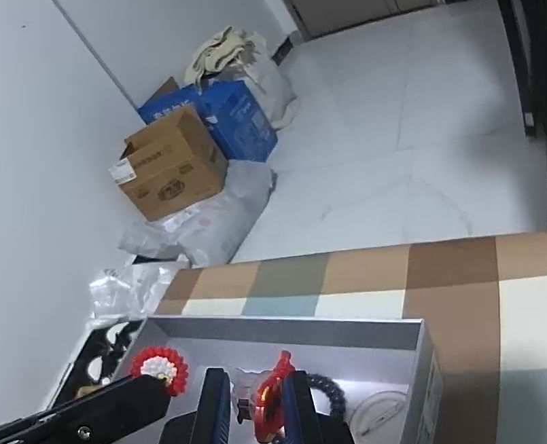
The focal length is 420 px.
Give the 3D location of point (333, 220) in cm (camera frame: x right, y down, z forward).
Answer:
(14.8, -0.5, 103.6)

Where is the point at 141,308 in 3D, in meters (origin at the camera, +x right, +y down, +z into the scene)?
(-0.341, 0.220, 1.029)

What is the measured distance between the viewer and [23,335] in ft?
2.88

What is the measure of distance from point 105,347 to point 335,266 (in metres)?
0.88

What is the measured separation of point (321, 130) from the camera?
1.42 metres

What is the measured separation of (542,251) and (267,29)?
2274 mm

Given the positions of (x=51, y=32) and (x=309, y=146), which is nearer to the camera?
(x=51, y=32)

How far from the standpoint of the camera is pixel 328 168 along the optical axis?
4.003 ft

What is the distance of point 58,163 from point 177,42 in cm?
77.1

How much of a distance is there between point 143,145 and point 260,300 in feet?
3.05

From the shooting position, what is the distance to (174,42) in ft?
5.00

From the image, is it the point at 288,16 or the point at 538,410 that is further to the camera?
the point at 288,16

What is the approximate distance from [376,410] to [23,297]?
0.97 meters

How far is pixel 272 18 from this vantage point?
227.3cm

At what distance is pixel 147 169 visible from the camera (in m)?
1.09

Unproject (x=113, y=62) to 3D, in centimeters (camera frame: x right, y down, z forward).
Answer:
(-51.6, -54.2, 124.6)

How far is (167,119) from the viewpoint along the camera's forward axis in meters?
1.14

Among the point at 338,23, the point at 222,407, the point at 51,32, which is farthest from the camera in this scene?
the point at 338,23

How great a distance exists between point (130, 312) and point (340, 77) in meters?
1.28

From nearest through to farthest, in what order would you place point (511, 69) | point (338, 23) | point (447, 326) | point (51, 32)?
point (447, 326)
point (51, 32)
point (511, 69)
point (338, 23)

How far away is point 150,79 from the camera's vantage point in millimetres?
1388

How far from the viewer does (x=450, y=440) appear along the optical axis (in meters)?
0.17

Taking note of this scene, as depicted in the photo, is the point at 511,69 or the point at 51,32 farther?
the point at 511,69
